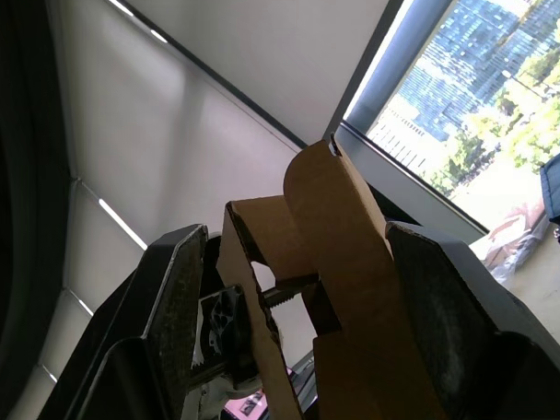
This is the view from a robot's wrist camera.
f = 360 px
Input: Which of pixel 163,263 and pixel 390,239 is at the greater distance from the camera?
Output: pixel 390,239
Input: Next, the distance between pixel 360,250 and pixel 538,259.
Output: around 54.5 centimetres
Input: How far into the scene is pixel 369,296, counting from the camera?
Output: around 9.7 centimetres
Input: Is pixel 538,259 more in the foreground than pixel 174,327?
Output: no
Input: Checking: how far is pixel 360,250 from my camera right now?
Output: around 10.0 centimetres
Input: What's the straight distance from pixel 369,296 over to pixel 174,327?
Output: around 5.2 centimetres
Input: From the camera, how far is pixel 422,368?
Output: around 8.9 centimetres
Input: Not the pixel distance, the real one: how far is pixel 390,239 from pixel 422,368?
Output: around 3.4 centimetres
